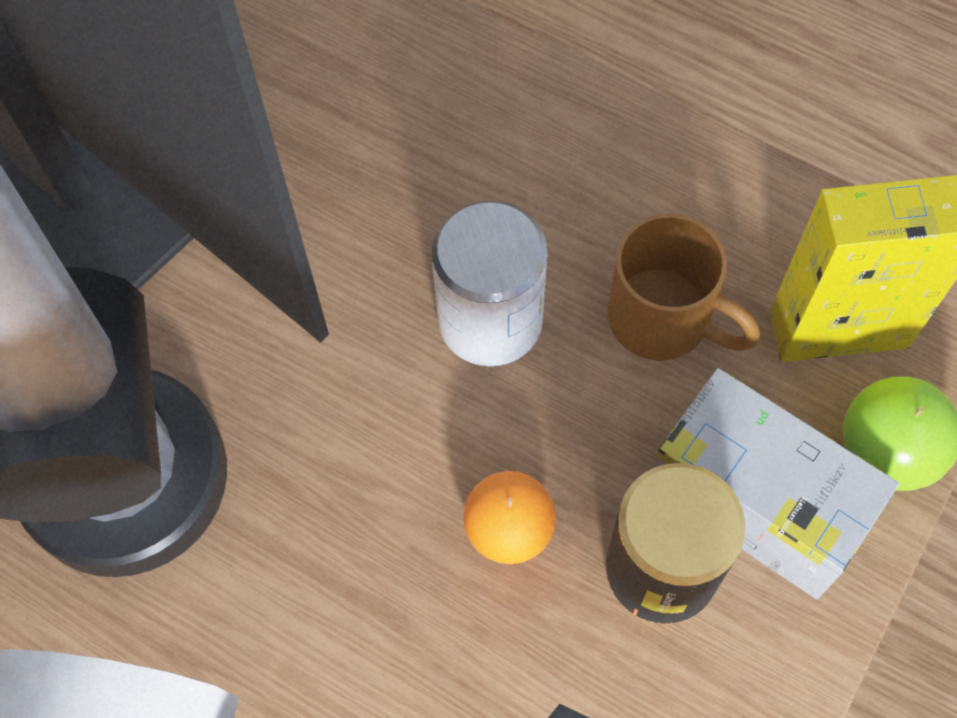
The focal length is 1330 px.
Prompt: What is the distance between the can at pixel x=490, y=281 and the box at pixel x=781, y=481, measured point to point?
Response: roughly 219 millimetres

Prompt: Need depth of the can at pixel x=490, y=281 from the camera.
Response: Approximately 837 millimetres.

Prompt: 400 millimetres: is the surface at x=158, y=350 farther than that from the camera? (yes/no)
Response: yes

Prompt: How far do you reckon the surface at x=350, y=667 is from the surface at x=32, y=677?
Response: The distance is about 344 millimetres.

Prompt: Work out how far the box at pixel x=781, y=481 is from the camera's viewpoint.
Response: Maybe 819 millimetres.

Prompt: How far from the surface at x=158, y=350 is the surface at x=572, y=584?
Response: About 335 millimetres, straight-line.

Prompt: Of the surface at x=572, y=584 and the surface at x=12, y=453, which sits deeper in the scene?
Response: The surface at x=572, y=584, by depth.

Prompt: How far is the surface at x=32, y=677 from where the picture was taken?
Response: Roughly 528 millimetres.

